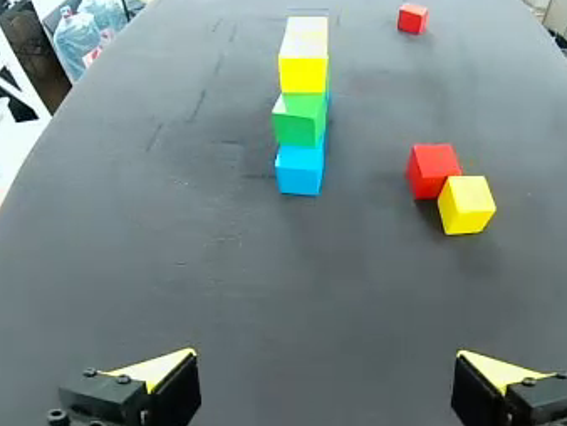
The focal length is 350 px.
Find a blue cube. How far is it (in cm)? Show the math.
Pixel: (299, 165)
Endpoints: (275, 165), (322, 165)
Size in pixels = 322 − 275 = 47 px
Real size ≈ 3.2 cm
Depth = focal length × real size ÷ size in pixels = 350 × 3.2 ÷ 47 = 23.8 cm
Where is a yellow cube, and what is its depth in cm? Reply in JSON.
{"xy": [467, 203], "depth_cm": 22.2}
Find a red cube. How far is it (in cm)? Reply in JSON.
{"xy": [433, 161], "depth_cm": 24.1}
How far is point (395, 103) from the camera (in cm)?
31.7
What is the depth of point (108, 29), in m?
1.571
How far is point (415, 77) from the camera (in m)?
0.339
